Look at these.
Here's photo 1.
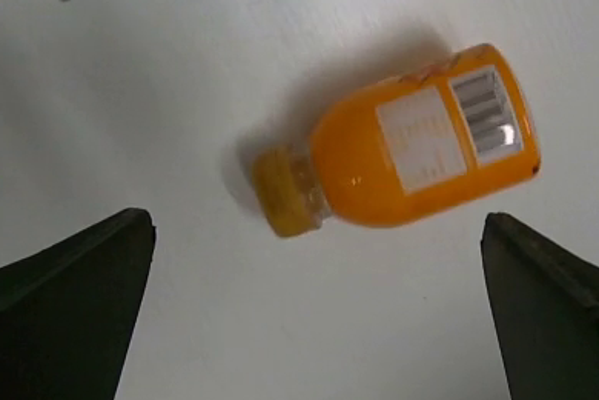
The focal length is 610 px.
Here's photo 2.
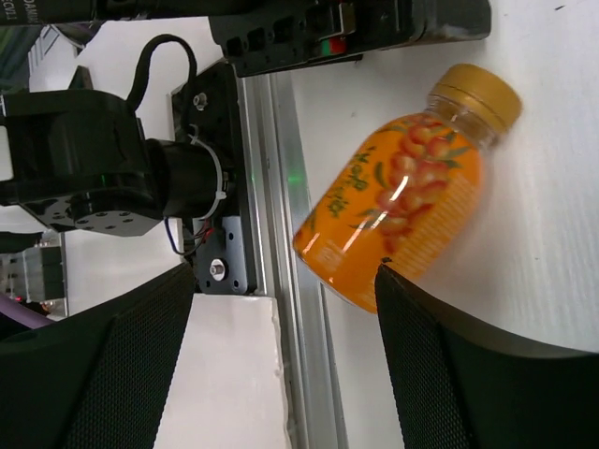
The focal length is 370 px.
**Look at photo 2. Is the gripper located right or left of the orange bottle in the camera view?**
Left

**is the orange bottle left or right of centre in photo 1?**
Right

